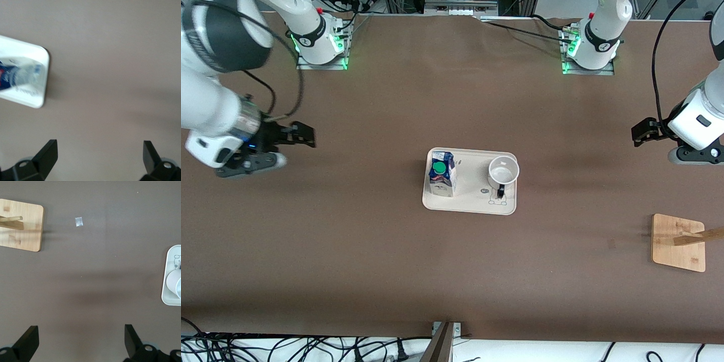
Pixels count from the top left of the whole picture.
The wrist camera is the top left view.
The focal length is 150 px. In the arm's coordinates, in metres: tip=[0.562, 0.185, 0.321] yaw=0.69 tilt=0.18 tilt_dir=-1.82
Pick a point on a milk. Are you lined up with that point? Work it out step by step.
Milk: at (12, 77)
Where the gripper would land: (121, 87)
Error right in the image ≈ -0.282 m
Error up in the image ≈ 0.050 m
Image right, in the arm's axes = (cos(yaw), sin(yaw)) = (cos(0.69), sin(0.69)) = (0.771, 0.637)
Image up, in the arm's axes = (-sin(yaw), cos(yaw)) = (-0.637, 0.771)
Move = error right · image right + error up · image up = -0.282 · (0.771, 0.637) + 0.050 · (-0.637, 0.771) = (-0.249, -0.141) m
New position = tip + move = (0.562, 0.185) + (-0.249, -0.141) = (0.313, 0.044) m
Distance to move = √((-0.249)² + (-0.141)²) = 0.286 m
Lined up (within 0.02 m)? 0.286 ≥ 0.02, so no
